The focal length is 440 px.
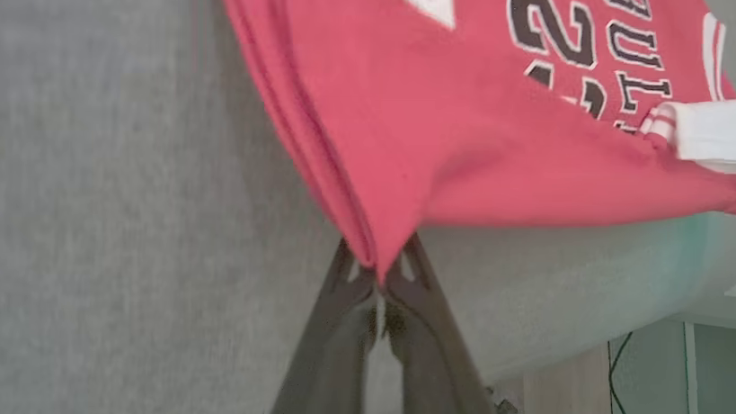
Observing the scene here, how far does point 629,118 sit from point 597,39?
0.175 feet

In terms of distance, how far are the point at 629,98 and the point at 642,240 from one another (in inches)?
4.37

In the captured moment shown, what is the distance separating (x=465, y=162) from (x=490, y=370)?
129 mm

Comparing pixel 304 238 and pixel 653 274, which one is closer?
pixel 304 238

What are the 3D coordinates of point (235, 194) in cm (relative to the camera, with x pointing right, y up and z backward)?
(-4.4, 0.4, -14.7)

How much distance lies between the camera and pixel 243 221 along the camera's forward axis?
14.9 cm

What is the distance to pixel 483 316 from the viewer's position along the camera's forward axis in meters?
0.22

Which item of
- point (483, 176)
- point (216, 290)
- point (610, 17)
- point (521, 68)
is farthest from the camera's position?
point (610, 17)

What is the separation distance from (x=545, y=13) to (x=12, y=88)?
0.752 feet

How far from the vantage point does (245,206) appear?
14.9 cm

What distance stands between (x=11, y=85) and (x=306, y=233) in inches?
3.78

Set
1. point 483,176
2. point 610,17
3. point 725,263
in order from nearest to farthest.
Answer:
point 483,176
point 610,17
point 725,263

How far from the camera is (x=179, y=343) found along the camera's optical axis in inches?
5.65

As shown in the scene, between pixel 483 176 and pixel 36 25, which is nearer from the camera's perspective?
pixel 36 25

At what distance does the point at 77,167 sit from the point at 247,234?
0.05 meters

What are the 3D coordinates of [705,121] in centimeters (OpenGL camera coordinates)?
(23.2, 5.8, -28.8)

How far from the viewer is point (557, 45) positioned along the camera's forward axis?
228 mm

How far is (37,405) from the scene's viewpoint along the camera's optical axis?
0.12m

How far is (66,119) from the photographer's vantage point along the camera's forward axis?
12.0 cm

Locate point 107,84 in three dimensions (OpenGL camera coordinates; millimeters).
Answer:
(-74, 35, -124)

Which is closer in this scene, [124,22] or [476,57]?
[124,22]

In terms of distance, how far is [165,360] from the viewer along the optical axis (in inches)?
5.59

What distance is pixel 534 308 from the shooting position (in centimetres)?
24.9
